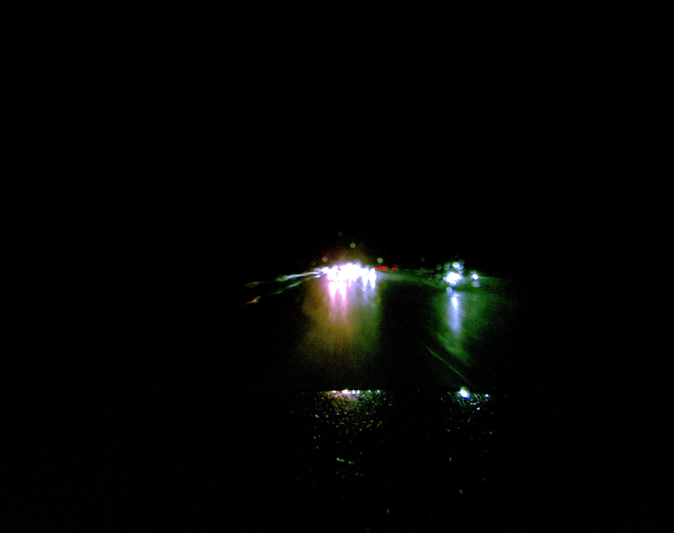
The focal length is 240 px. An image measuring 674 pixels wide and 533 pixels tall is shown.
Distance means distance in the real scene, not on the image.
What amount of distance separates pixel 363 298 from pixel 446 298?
3.94 m

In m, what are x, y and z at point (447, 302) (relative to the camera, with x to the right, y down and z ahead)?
(4.70, 1.44, 10.16)

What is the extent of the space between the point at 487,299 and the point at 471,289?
4.52m

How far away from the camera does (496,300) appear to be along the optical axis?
10275mm

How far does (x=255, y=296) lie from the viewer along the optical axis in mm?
13766

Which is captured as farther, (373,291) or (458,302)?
(373,291)

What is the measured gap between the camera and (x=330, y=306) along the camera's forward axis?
10.0m

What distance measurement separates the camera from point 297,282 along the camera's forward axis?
2717cm

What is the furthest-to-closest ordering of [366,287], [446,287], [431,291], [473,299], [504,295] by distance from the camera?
1. [366,287]
2. [446,287]
3. [431,291]
4. [504,295]
5. [473,299]

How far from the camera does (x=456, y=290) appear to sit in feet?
47.3

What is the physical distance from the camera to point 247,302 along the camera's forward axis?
490 inches

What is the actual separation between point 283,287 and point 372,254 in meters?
17.8

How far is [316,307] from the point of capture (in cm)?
988

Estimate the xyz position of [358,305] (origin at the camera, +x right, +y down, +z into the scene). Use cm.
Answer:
(89, 154, 1017)

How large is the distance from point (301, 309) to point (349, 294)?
16.1 feet

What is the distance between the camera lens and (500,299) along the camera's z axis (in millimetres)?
10400

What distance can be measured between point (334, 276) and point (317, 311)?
61.6 ft

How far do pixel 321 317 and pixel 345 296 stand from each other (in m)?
5.48

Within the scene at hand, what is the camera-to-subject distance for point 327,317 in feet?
25.9

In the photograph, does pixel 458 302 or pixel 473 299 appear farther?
pixel 473 299

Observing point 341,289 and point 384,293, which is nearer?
point 384,293

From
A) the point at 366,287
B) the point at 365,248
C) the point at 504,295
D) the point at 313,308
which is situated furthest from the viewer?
the point at 366,287

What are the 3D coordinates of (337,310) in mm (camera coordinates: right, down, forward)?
(-21, 1600, 9081)
